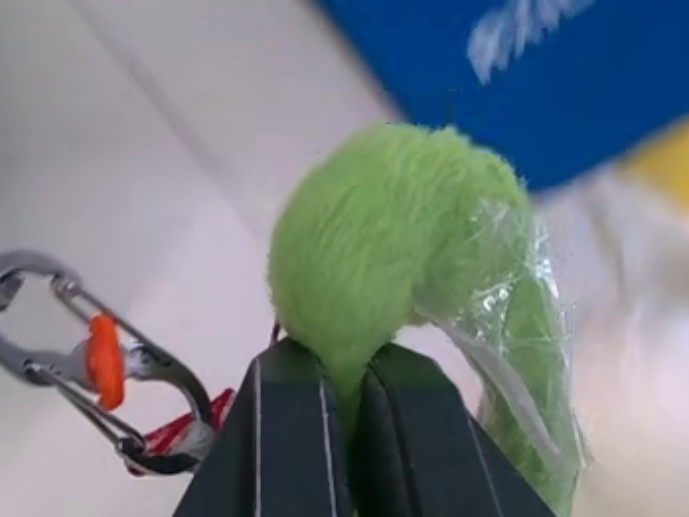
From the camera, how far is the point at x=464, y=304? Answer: 10.3 cm.
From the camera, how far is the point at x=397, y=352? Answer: 8.8 cm.
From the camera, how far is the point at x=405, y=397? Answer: 7.9 cm.
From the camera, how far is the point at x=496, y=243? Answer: 10.3 cm.
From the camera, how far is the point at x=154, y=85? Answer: 28.7 cm.
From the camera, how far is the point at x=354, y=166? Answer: 9.7 cm.
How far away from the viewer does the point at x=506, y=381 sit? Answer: 10.9 cm.
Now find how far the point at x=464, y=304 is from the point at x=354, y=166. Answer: 2.3 cm.
